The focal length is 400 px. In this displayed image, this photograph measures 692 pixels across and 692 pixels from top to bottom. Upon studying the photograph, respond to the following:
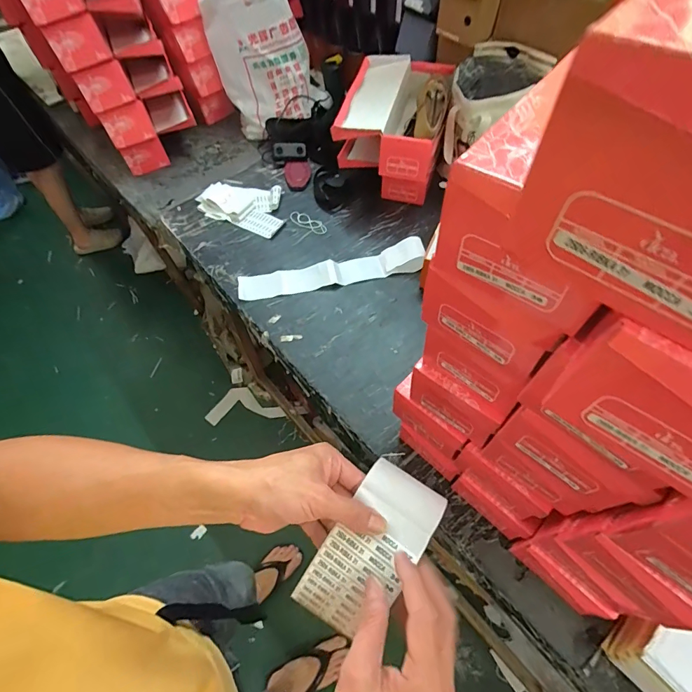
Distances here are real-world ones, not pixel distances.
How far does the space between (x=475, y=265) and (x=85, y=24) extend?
54.77 inches

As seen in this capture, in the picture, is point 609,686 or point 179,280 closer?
point 609,686

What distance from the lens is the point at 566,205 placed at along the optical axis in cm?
16.3

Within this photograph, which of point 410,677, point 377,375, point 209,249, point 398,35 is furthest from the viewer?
point 398,35

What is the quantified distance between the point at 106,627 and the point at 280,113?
4.574ft

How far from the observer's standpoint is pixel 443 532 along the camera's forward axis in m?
0.660

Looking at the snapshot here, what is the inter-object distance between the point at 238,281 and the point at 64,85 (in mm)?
1373

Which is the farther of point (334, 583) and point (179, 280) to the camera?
point (179, 280)

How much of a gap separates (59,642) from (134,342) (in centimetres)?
180.3

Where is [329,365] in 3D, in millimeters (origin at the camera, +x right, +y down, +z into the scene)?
(-35, 41, 846)

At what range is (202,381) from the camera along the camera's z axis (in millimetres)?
1742

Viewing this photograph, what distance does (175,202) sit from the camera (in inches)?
46.81

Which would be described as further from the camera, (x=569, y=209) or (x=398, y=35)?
(x=398, y=35)

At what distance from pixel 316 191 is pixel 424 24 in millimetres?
532

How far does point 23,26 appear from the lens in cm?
147.2

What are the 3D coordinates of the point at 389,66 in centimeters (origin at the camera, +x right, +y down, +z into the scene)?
(11.8, -76.2, 108.7)

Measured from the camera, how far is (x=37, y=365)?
1.944 m

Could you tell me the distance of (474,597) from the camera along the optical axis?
120.5 cm

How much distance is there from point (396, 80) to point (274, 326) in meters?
0.773

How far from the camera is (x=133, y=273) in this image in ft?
6.579

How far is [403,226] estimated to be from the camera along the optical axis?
106.8 centimetres

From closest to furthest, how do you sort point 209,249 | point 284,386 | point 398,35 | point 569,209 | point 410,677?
point 569,209
point 410,677
point 209,249
point 398,35
point 284,386

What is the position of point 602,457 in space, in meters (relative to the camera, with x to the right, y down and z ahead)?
(0.211, 0.092, 0.327)
